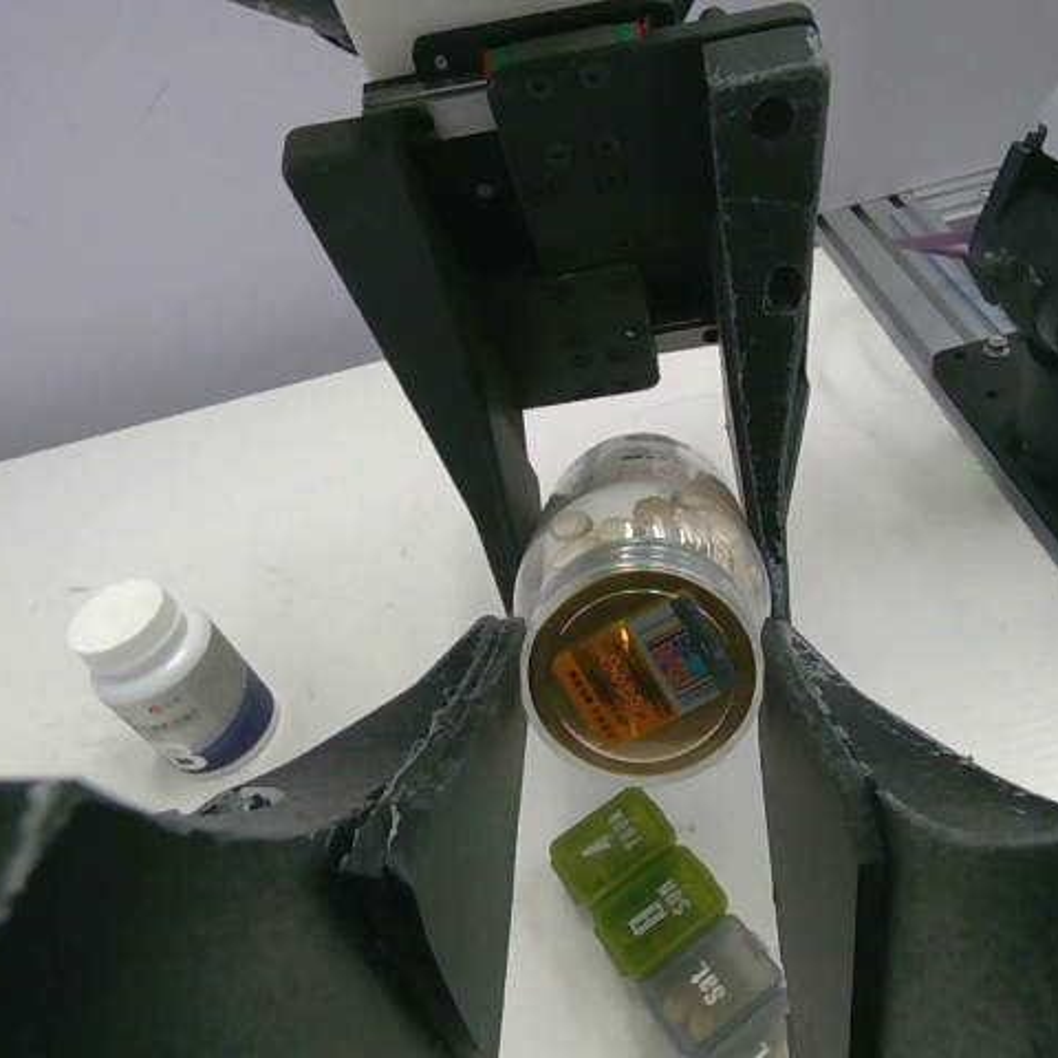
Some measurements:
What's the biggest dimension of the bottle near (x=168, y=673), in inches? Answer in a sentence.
In real life, the bottle near (x=168, y=673) is about 3.7 inches long.
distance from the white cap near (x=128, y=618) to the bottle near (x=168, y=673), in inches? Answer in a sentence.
The segment joining the white cap near (x=128, y=618) and the bottle near (x=168, y=673) has a length of 1.0 inches.
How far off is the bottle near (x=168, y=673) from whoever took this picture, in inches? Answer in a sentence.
The bottle near (x=168, y=673) has a depth from the camera of 13.5 inches.
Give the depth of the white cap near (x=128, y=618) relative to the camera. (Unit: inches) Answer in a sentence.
The camera sees the white cap near (x=128, y=618) at a depth of 13.3 inches.
